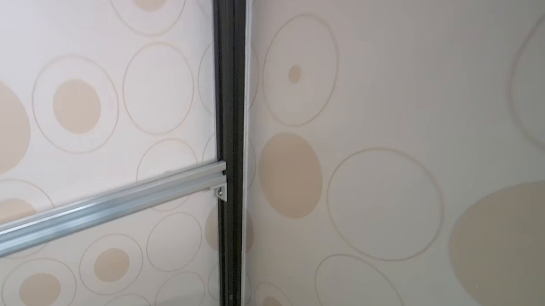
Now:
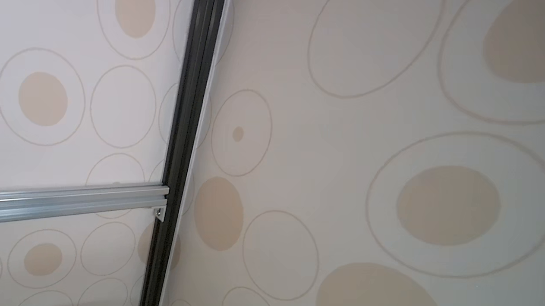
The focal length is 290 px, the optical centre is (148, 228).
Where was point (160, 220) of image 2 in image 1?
[223, 199]
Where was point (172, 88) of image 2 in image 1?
[207, 52]
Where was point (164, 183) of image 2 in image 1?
[219, 159]
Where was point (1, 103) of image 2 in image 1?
[39, 122]
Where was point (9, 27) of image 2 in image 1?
[30, 45]
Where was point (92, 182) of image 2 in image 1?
[143, 177]
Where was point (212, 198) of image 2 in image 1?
[278, 160]
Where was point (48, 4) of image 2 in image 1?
[60, 8]
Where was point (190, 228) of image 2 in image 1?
[259, 201]
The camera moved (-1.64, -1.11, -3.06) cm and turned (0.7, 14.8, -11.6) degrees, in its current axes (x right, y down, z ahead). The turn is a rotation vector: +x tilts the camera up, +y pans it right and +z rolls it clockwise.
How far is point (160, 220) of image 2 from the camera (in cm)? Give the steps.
Same point in image 1: (223, 199)
Lens distortion: small
With the camera's turn undone = (223, 199) rotated by (-0.7, -14.8, 11.6) degrees = (151, 211)
Shift in x = 151 - 160 = -9 px, too small to triangulate
Depth by eye ≈ 51.1 cm
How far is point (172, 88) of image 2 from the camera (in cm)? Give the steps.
Same point in image 1: (207, 52)
Lens distortion: small, but non-square pixels can throw off triangulation
Depth by eye ≈ 44.0 cm
